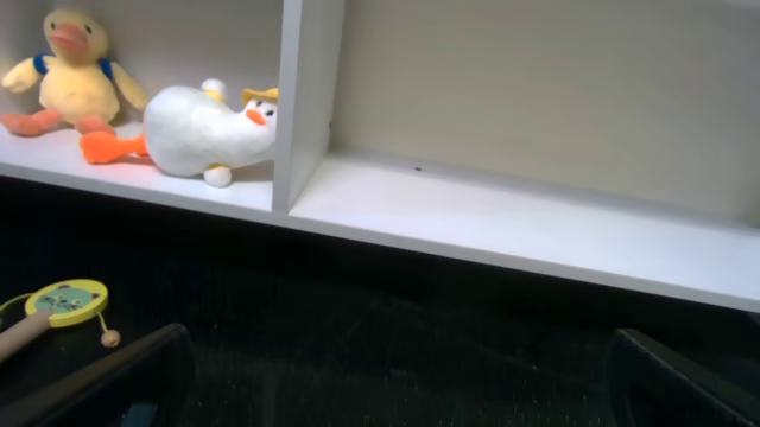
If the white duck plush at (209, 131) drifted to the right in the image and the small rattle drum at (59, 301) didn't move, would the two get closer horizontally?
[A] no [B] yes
A
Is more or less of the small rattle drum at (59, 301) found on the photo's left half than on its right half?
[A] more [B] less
A
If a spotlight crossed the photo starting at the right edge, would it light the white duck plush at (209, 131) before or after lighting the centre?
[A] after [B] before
A
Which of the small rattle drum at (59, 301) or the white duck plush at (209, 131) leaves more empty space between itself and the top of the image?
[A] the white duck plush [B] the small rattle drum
B
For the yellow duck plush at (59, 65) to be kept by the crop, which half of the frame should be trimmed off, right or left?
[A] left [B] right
B
